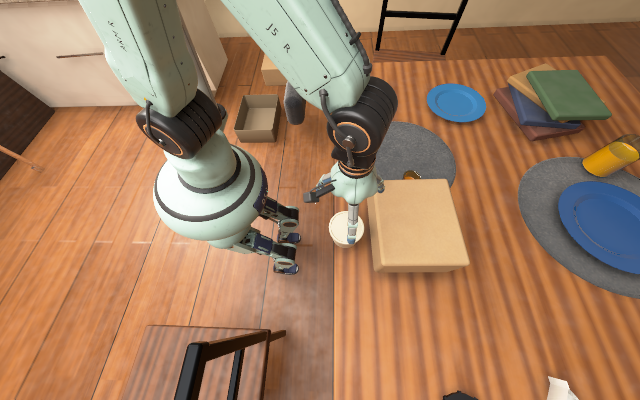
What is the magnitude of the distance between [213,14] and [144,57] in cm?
305.9

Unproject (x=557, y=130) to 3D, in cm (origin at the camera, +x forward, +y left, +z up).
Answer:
(84.5, -89.1, 26.1)

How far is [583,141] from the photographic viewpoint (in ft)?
2.82

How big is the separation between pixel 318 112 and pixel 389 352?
75.13 inches

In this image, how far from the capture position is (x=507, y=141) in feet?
2.88

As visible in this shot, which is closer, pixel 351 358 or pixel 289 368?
pixel 351 358

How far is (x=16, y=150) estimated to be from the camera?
1972 millimetres

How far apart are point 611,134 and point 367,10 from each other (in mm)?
2468

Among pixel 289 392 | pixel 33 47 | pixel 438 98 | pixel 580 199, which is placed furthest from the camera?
pixel 33 47

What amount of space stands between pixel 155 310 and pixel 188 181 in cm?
125.5

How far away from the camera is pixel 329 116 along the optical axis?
10.12 inches

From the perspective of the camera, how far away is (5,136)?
1.91m

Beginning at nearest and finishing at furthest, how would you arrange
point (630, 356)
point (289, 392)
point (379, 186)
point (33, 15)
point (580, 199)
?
point (379, 186) < point (630, 356) < point (580, 199) < point (289, 392) < point (33, 15)

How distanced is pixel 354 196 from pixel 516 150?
0.85 meters

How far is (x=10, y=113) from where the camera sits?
1934 mm

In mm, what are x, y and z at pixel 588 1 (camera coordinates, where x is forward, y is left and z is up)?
(2313, -2756, 2038)

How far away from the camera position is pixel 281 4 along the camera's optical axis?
19.1 centimetres

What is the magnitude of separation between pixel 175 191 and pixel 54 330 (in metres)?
1.60

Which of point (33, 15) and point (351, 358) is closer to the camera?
point (351, 358)

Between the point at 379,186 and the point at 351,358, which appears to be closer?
the point at 379,186

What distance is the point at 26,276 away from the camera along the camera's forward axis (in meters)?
1.50

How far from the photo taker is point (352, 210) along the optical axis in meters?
0.42

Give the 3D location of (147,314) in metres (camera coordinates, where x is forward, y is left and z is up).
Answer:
(1.351, 1.034, -0.687)
